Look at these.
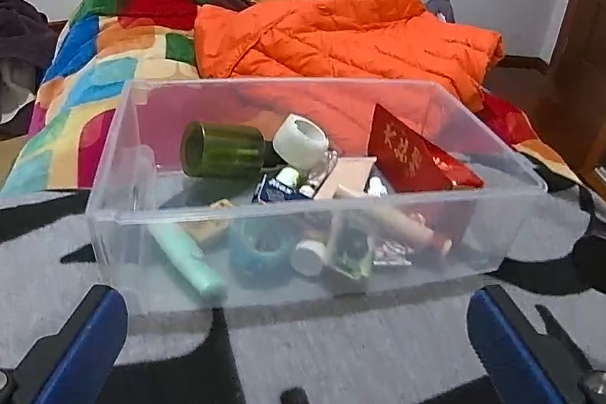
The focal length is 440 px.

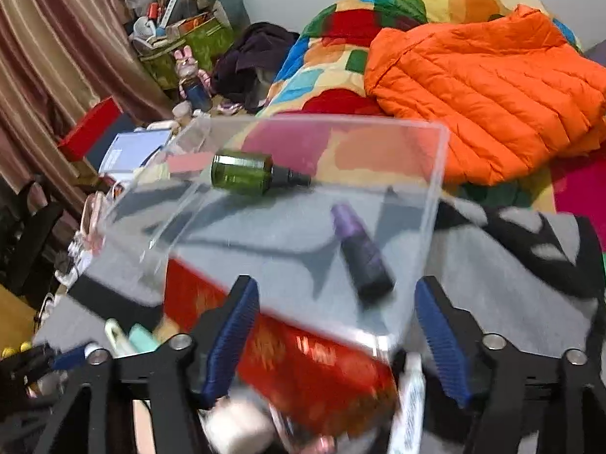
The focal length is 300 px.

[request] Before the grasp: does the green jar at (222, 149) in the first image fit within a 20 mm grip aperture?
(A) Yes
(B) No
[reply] B
